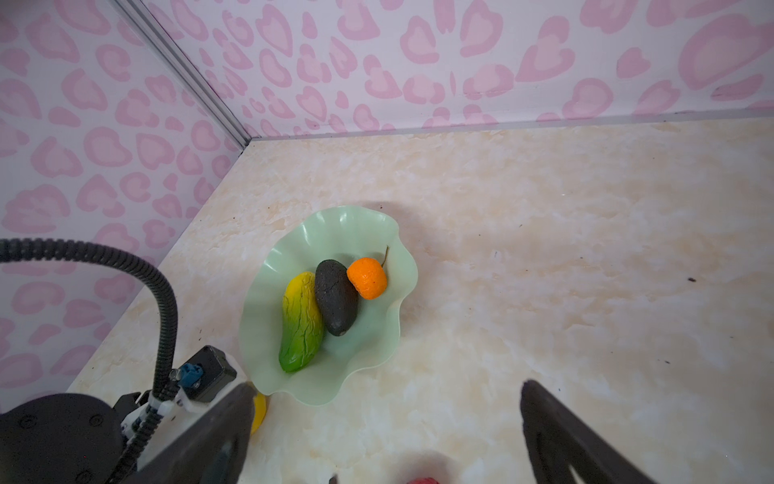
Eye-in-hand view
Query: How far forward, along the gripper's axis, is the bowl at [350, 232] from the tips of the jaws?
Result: 281 millimetres
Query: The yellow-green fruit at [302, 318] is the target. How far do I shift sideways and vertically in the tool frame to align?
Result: 93 millimetres left, 129 millimetres down
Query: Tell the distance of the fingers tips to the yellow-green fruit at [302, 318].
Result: 244 millimetres
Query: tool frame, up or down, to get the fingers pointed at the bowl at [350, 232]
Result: Down
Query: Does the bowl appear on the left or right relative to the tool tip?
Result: Left
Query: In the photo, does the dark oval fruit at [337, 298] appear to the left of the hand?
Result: Yes
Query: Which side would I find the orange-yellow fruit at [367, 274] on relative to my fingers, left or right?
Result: Left
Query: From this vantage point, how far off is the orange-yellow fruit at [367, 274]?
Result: 321 millimetres
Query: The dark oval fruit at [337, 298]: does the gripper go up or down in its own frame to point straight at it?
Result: Down
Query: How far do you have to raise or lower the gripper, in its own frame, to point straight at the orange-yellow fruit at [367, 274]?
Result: 89 millimetres down
